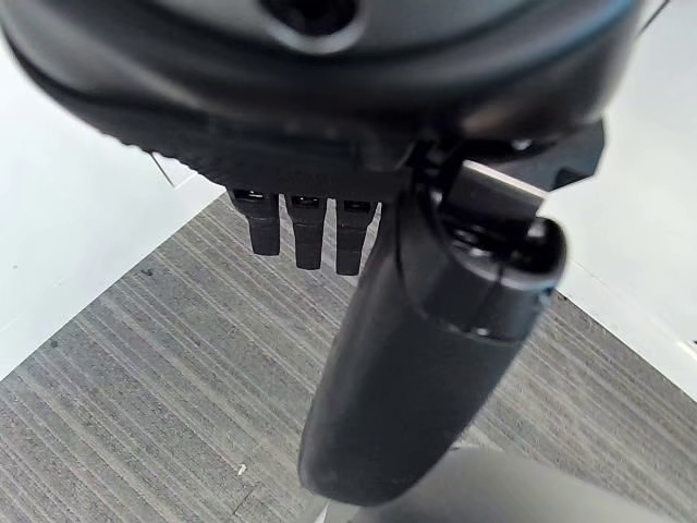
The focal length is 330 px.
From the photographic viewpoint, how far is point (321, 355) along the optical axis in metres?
0.598

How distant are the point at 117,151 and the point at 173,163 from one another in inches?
3.56

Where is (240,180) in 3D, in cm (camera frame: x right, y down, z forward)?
(-2.6, -2.0, 7.1)

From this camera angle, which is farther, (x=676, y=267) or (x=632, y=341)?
(x=632, y=341)

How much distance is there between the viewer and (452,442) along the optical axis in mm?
85

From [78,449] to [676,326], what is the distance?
102.7 cm

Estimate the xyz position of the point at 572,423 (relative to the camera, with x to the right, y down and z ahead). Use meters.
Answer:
(0.379, 0.270, 0.596)

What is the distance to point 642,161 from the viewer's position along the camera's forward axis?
42.0cm

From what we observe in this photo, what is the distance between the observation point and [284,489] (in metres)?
0.527

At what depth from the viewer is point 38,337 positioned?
52.8cm

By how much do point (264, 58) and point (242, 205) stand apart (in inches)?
2.99

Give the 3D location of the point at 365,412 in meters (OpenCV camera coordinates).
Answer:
(0.001, 0.032, 0.075)

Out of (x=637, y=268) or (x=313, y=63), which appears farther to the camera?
(x=637, y=268)

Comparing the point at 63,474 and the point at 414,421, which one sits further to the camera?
the point at 63,474

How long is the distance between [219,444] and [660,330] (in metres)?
0.828

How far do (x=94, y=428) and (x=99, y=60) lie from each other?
0.670 metres

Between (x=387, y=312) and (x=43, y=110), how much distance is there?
46.0 centimetres

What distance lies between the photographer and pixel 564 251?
5.7cm

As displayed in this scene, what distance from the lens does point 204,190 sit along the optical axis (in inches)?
24.28

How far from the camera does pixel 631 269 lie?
564mm

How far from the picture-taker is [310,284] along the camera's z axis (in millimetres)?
635

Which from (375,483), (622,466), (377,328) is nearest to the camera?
(377,328)

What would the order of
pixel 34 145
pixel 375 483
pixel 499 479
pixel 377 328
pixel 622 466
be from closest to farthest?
pixel 377 328 < pixel 375 483 < pixel 499 479 < pixel 34 145 < pixel 622 466
